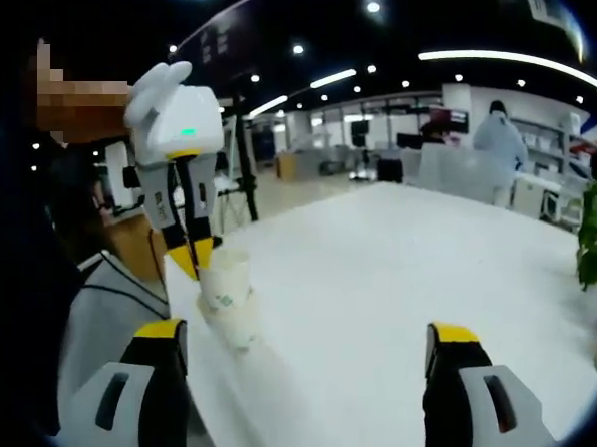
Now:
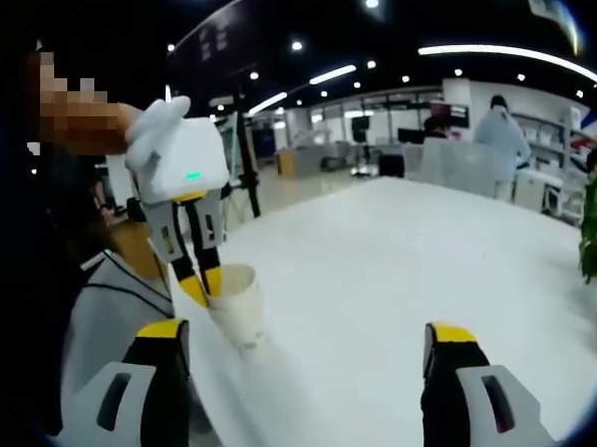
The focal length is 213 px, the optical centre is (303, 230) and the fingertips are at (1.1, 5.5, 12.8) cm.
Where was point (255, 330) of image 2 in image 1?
[249, 333]
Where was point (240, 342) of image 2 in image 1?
[234, 345]
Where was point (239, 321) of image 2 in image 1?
[233, 324]
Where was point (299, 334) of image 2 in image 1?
[293, 338]
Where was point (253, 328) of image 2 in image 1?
[247, 331]
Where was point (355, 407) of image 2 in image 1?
[349, 412]
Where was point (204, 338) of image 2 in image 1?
[199, 340]
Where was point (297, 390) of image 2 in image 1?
[291, 393]
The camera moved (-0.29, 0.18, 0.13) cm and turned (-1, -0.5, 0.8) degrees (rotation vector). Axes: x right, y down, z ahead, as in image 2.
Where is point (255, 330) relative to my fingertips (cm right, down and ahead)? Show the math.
In image 1: (249, 333)
Lens distortion: too large to triangulate
Estimated depth ~ 23.1 cm
Right of the camera ~ -5.9 cm
Down from the camera ~ 12.0 cm
Offset = (right, down, depth) - fingertips = (-5.9, 12.0, 23.1) - (1.1, 5.5, 12.8) = (-7.0, 6.5, 10.3) cm
Between the fingers? no
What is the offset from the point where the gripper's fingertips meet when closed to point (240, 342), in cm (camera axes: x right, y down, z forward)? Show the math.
In image 1: (234, 345)
Lens distortion: too large to triangulate
Estimated depth ~ 23.1 cm
Right of the camera ~ -8.0 cm
Down from the camera ~ 14.0 cm
Offset = (right, down, depth) - fingertips = (-8.0, 14.0, 23.1) - (1.1, 5.5, 12.8) = (-9.1, 8.5, 10.3) cm
Between the fingers? no
